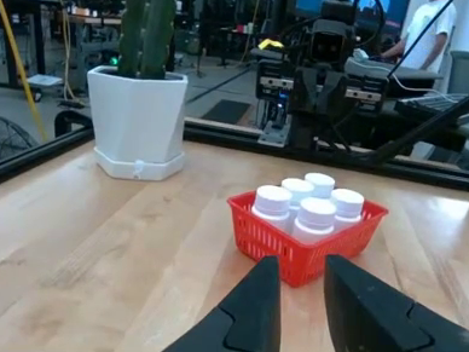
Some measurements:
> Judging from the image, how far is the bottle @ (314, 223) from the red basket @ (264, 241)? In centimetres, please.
5.3 centimetres
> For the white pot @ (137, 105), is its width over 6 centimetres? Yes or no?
yes
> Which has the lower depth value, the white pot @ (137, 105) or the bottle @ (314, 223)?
the bottle
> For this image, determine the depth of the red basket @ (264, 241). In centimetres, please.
38.4 centimetres
